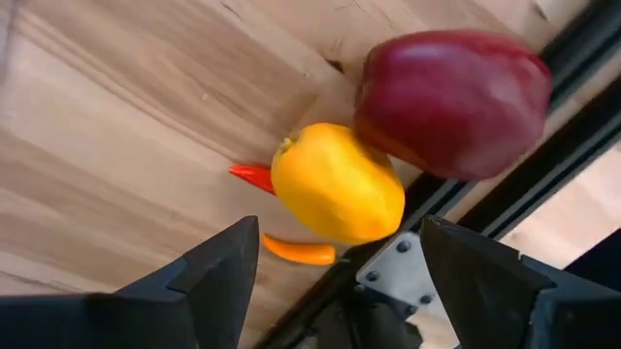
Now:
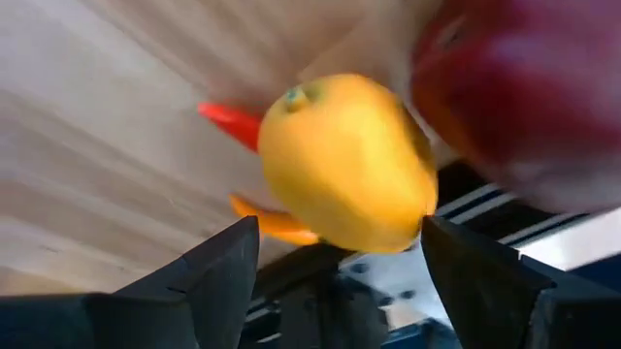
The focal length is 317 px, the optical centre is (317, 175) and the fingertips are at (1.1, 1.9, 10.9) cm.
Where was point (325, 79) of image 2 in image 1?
[302, 129]
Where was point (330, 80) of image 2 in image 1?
[304, 128]
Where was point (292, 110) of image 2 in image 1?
[284, 150]
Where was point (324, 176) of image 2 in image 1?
[312, 188]
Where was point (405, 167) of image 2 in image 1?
[366, 174]
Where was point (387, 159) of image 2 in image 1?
[352, 171]
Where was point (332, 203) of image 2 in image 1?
[326, 208]
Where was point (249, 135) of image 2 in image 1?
[266, 181]
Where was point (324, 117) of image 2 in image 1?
[303, 149]
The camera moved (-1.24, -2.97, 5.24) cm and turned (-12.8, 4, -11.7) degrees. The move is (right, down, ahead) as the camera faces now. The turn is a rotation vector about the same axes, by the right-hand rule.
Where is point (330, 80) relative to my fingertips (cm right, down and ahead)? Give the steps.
In image 1: (304, 128)
Lens distortion: small
With the camera's turn undone = (304, 128) rotated by (12.8, -4, 11.7) degrees = (298, 48)
Disparity in x = 298 - 330 = -32 px
Pixels from centre = 298 - 317 = -19 px
Depth = (focal length * move right - pixels from centre * move ahead) / disparity = (317 * (-1.24) - (-19) * 5.24) / (-32) = (-393.08 - (-99.56)) / (-32) = -293.52 / (-32) = 9.2 cm
Right of the camera = (x - centre x) * depth / focal length = (330 - 317) * 9.2 / 317 = 0.4 cm
Down from the camera = (y - centre y) * depth / focal length = (80 - 175) * 9.2 / 317 = -2.8 cm
Offset = (right, down, depth) - fingertips = (0.4, -2.8, 9.2) - (1.1, 1.9, 10.9) = (-0.7, -4.7, -1.7) cm
Would closing now pinch that exact spot? no
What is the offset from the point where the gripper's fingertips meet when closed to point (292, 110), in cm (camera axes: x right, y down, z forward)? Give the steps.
In image 1: (284, 150)
Lens distortion: small
With the camera's turn undone = (284, 150) rotated by (12.8, -4, 11.7) degrees = (273, 67)
Disparity in y = 67 - 110 = -43 px
Pixels from centre = 67 - 175 = -108 px
Depth = (focal length * move down - pixels from centre * move ahead) / disparity = (317 * (-2.97) - (-108) * 5.24) / (-43) = (-941.49 - (-565.92)) / (-43) = -375.57 / (-43) = 8.7 cm
Right of the camera = (x - centre x) * depth / focal length = (292 - 317) * 8.7 / 317 = -0.7 cm
Down from the camera = (y - centre y) * depth / focal length = (110 - 175) * 8.7 / 317 = -1.8 cm
Offset = (right, down, depth) - fingertips = (-0.7, -1.8, 8.7) - (1.1, 1.9, 10.9) = (-1.8, -3.7, -2.2) cm
Would closing now pinch that exact spot? no
